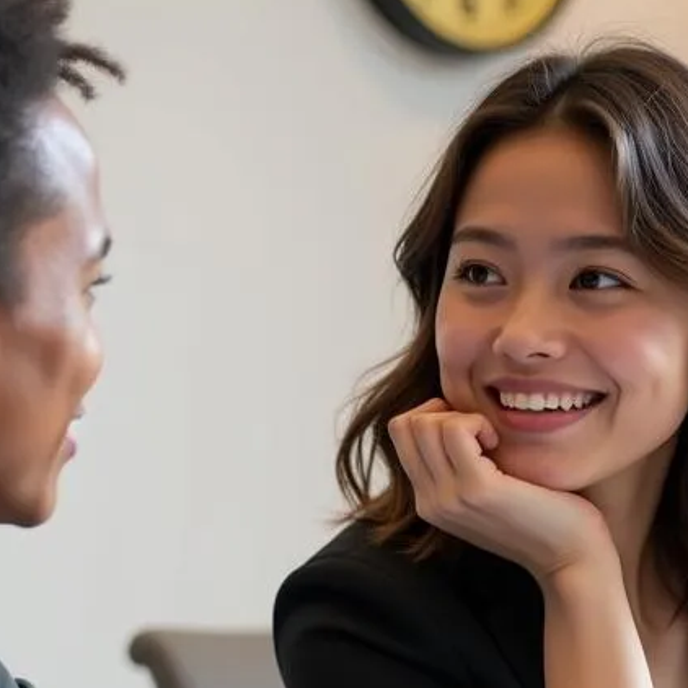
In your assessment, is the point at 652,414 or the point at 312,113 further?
the point at 312,113

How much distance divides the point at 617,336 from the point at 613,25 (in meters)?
2.16

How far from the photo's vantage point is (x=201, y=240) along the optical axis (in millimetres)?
3285

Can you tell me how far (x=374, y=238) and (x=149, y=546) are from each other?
0.61m

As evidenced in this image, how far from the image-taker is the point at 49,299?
130 centimetres

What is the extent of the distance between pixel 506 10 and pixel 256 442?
30.4 inches

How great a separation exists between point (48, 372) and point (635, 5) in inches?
109

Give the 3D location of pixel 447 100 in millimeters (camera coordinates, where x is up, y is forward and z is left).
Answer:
(345, 3661, -146)

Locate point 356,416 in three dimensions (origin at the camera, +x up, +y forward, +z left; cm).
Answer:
(-6, 199, -1)

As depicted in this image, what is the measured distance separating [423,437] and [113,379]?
1401 millimetres

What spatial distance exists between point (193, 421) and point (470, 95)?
70 cm

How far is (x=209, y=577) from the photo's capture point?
129 inches

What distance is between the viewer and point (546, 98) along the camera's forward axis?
6.15 ft

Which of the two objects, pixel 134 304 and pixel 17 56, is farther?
pixel 134 304

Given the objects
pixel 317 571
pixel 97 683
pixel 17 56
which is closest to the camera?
pixel 17 56

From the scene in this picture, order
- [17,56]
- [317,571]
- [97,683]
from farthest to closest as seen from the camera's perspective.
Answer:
1. [97,683]
2. [317,571]
3. [17,56]

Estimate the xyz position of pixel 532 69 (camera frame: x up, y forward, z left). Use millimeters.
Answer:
(201, 1897, -138)

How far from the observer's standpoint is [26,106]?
4.24 feet

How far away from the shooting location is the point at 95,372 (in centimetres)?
136

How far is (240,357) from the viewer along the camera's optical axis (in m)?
3.34

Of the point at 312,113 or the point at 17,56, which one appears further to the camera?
the point at 312,113

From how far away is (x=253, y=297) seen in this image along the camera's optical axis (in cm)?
336

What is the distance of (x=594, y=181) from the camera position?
182 cm
